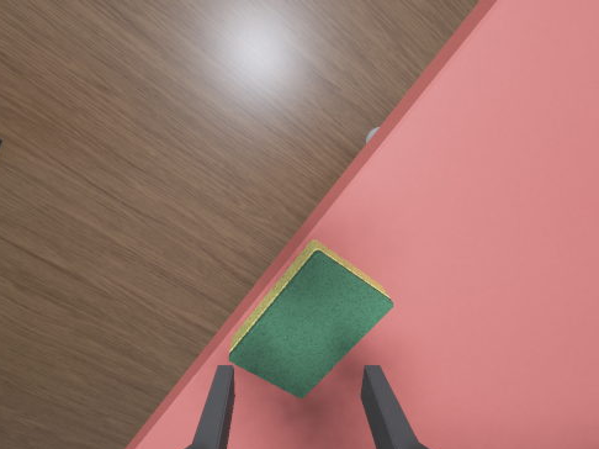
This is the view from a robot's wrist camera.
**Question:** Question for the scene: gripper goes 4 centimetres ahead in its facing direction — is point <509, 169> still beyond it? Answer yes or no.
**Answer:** yes

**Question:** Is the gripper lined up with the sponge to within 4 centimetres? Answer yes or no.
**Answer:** yes

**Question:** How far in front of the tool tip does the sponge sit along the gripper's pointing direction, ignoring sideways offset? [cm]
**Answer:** about 6.8 centimetres

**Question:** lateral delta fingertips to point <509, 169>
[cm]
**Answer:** 13.8 centimetres right

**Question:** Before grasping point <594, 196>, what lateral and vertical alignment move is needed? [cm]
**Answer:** 20.0 centimetres right and 5.7 centimetres up

